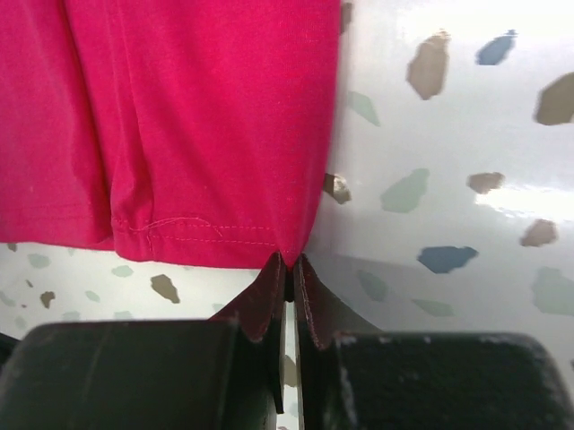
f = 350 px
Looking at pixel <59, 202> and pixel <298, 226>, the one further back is pixel <59, 202>.
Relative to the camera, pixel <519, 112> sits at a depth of 106 mm.
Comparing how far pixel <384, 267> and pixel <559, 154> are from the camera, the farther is pixel <384, 267>.
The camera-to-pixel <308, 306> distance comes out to 89 mm.
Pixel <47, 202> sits 189 mm from the camera.
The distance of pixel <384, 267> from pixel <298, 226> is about 38 mm.
